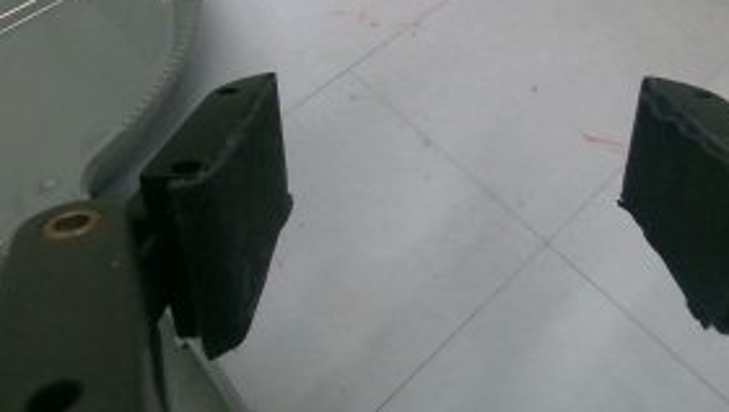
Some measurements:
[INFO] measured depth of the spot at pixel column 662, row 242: 94 mm
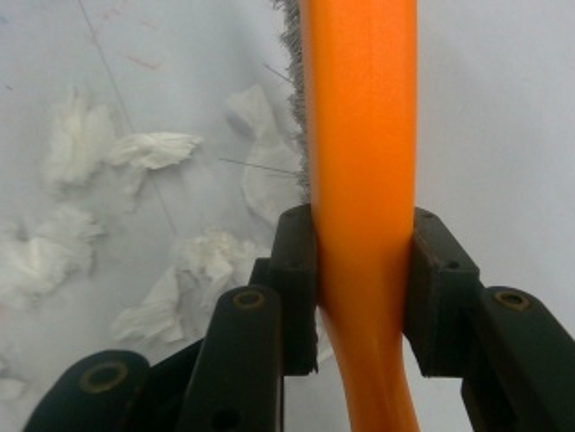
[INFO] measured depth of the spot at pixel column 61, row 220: 203 mm
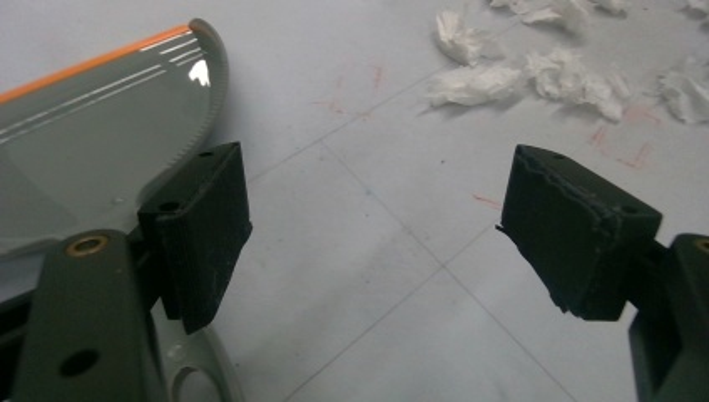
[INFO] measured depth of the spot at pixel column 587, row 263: 76 mm
